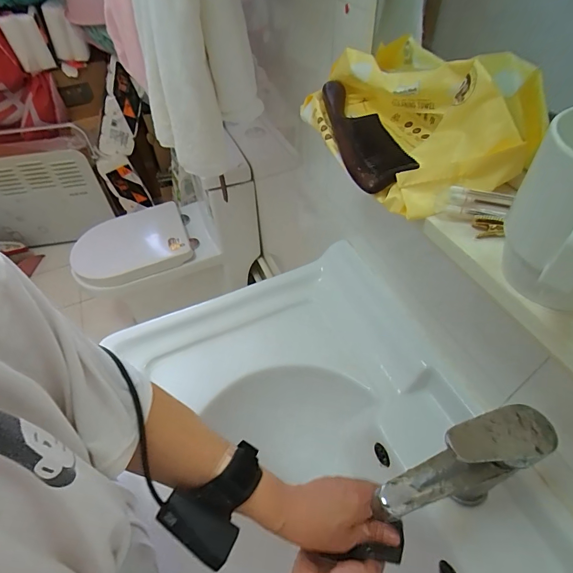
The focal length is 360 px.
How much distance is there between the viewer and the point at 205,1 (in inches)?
18.93

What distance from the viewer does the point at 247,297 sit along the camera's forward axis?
0.63 meters

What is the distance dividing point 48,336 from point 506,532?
48.8cm

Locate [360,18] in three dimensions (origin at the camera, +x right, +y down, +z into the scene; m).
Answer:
(0.094, -0.338, 0.460)

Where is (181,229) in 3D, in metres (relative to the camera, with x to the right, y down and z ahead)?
(-0.419, -0.224, 1.446)

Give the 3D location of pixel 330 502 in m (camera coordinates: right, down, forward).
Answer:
(0.042, 0.207, 0.348)

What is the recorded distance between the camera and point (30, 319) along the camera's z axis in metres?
0.24

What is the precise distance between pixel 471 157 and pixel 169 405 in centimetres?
33.7

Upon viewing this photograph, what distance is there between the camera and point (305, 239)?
1.35 meters

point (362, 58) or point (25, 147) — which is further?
point (25, 147)

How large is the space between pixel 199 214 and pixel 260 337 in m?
0.94

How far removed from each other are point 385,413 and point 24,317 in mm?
445

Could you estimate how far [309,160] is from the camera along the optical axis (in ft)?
3.79

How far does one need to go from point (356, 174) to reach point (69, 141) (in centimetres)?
167.3

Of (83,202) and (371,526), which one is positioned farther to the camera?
(83,202)

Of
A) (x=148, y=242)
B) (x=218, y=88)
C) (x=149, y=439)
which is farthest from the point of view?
(x=148, y=242)

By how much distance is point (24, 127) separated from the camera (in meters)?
1.57

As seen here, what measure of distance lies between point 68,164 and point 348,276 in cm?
153.6

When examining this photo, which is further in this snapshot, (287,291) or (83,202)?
(83,202)

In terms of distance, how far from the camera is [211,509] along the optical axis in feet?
1.06

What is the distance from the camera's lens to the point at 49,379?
0.837ft

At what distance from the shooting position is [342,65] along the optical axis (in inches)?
15.89

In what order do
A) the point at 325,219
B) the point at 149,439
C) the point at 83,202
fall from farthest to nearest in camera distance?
the point at 83,202
the point at 325,219
the point at 149,439
